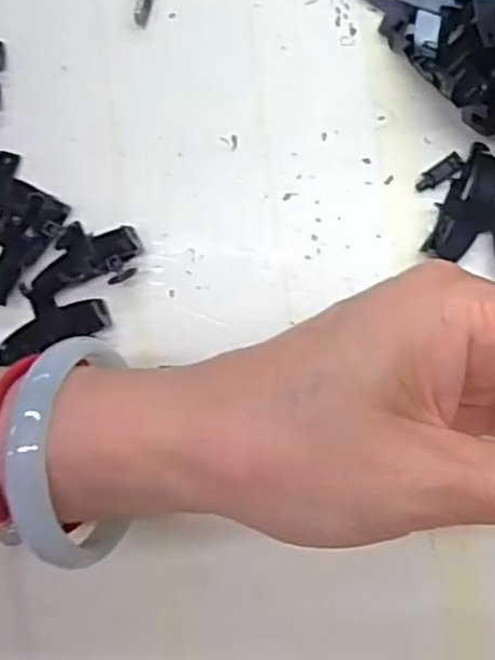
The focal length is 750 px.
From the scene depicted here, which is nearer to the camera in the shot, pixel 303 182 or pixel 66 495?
pixel 66 495

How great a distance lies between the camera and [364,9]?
252 mm

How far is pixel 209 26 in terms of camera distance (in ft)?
0.867

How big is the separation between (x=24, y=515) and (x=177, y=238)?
10.8cm

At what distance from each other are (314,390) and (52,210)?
0.138 m

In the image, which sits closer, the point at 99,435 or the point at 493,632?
the point at 99,435

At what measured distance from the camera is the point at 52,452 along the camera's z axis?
0.196 meters

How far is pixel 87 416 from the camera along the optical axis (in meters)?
0.196

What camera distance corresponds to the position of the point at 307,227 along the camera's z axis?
0.851 ft

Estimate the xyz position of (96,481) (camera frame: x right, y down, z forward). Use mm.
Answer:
(-35, 35, 192)

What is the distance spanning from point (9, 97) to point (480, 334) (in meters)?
0.198

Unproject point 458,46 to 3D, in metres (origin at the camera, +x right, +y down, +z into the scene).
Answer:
(0.069, -0.093, 0.232)

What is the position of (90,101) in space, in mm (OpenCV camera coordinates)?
(-55, -82, 273)

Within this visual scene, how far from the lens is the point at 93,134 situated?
27.3 cm

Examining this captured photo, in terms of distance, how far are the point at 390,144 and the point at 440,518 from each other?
137 mm

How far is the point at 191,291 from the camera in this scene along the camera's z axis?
0.269 metres

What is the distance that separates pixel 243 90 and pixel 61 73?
0.066 meters

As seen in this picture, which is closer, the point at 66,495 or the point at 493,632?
the point at 66,495

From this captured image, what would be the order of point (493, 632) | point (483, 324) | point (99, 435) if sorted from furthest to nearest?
point (493, 632) → point (99, 435) → point (483, 324)

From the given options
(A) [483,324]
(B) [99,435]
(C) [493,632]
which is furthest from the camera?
(C) [493,632]

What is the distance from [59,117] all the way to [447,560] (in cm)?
20.5

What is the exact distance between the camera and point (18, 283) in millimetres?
275

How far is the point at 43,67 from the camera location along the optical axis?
0.277 m
